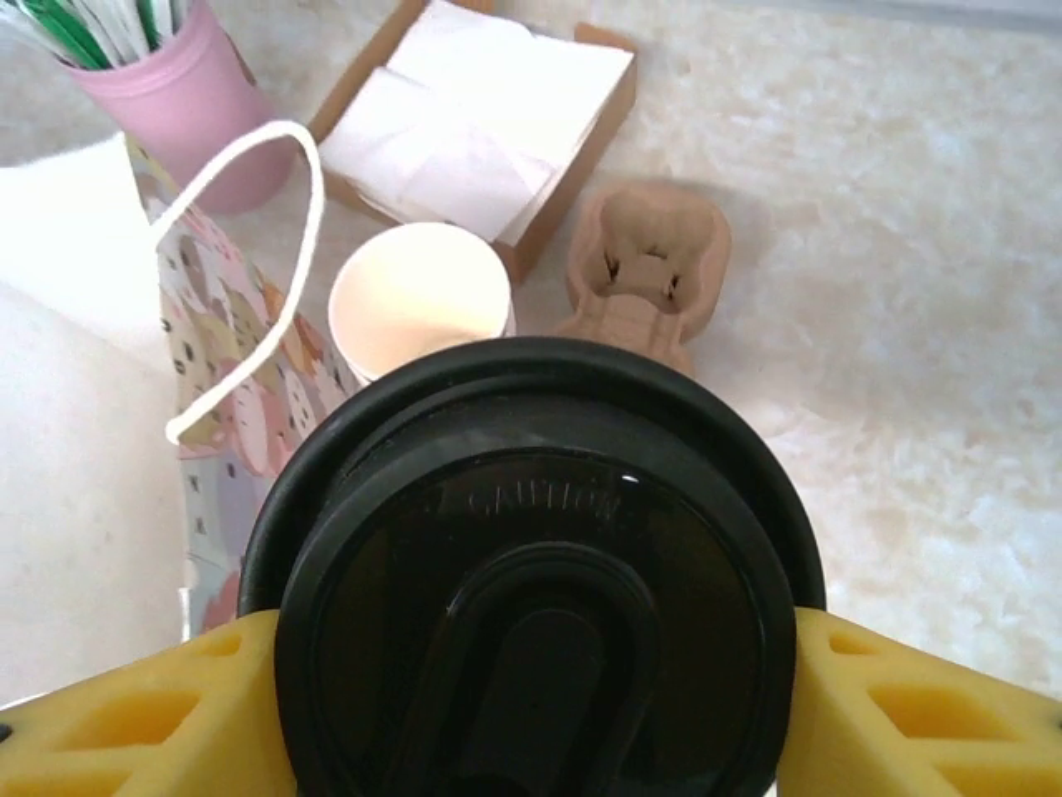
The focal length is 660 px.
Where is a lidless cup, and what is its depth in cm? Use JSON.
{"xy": [418, 303], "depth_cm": 36.3}
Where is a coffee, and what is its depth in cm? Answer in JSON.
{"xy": [540, 581], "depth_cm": 8.1}
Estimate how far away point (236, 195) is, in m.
0.56
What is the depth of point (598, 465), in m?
0.08
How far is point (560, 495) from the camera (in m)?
0.08
